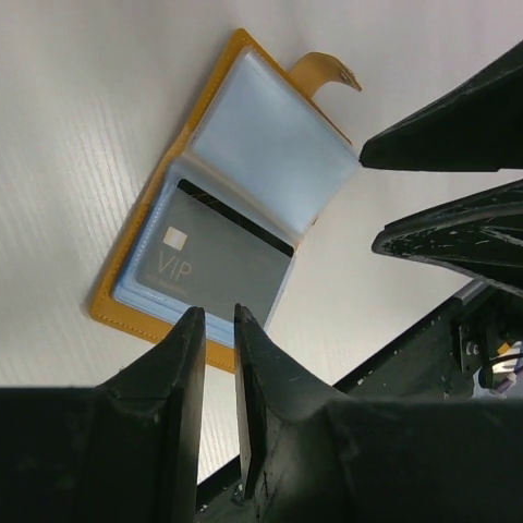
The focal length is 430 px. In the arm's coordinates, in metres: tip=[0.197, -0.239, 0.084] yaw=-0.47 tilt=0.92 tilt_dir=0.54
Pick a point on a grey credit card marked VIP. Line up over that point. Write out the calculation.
Grey credit card marked VIP: pixel (208, 258)
Going straight down, the gripper lands at: (141, 288)
Offset right in the image ≈ 0.036 m
Offset up in the image ≈ 0.011 m
Image right, in the arm's axes = (cos(yaw), sin(yaw)) = (cos(-0.47), sin(-0.47)) = (0.892, -0.453)
Image up, in the arm's axes = (-sin(yaw), cos(yaw)) = (0.453, 0.892)
Move = offset right * image right + offset up * image up = 0.036 * (0.892, -0.453) + 0.011 * (0.453, 0.892) = (0.037, -0.006) m
Target = tip + move = (0.197, -0.239) + (0.037, -0.006) = (0.234, -0.245) m
Distance to move = sqrt(0.037^2 + (-0.006)^2) = 0.037 m
Lined up before the move (within 0.02 m)? 0.037 >= 0.02, so no
